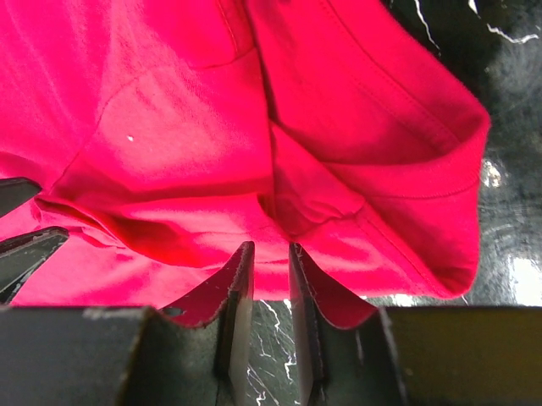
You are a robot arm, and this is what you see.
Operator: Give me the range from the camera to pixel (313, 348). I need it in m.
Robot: 0.082 m from the camera.
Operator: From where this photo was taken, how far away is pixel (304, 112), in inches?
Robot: 5.1 in or so.
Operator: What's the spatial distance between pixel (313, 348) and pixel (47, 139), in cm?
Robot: approx 20.6 cm
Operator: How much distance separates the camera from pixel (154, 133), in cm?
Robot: 16.1 cm or so.
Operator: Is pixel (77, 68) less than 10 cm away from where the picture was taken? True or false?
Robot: False.
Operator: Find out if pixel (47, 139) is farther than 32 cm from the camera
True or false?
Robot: False.
